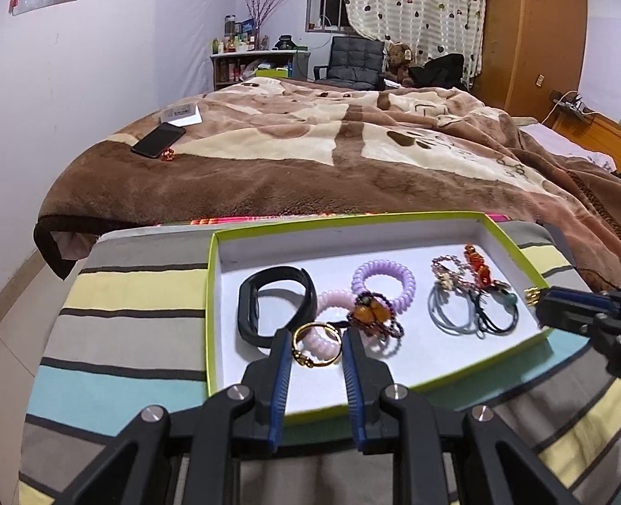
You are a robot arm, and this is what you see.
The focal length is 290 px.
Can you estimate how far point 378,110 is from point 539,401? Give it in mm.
966

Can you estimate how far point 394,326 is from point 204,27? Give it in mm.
2481

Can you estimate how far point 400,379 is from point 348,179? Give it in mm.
397

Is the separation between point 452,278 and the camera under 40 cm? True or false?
true

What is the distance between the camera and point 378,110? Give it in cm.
89.2

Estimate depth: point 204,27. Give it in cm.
162.2

